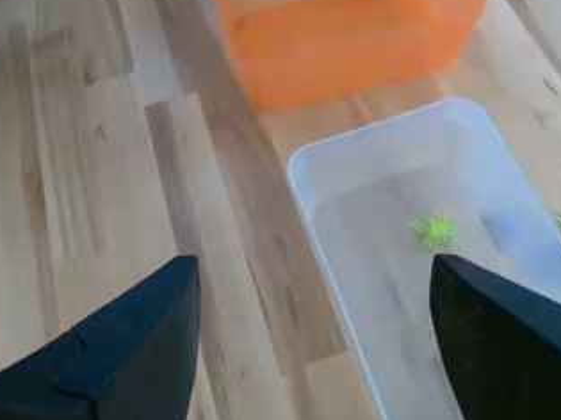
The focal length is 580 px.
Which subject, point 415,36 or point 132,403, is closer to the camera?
point 132,403

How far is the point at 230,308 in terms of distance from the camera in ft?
1.245

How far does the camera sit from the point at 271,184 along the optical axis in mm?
417

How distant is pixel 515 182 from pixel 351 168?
10.5cm

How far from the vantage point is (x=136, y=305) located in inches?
3.22

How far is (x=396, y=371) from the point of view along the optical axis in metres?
0.353

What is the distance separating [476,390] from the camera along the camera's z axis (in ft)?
0.292

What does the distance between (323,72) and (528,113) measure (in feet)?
0.505

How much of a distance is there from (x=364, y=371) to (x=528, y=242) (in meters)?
0.127

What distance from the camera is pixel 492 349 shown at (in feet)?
0.273

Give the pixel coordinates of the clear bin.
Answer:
(394,287)

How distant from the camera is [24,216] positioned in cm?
42.3

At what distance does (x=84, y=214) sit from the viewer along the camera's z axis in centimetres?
42.0

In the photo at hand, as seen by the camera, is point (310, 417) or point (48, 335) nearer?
point (310, 417)

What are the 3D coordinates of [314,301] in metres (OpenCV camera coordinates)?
(0.022, 0.059, 0.377)

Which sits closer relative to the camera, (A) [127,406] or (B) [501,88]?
(A) [127,406]

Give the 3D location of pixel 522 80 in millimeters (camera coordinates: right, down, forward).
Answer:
(184, -98, 436)

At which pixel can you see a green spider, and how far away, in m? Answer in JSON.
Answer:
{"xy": [433, 230], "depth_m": 0.389}

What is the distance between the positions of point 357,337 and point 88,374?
0.315 m
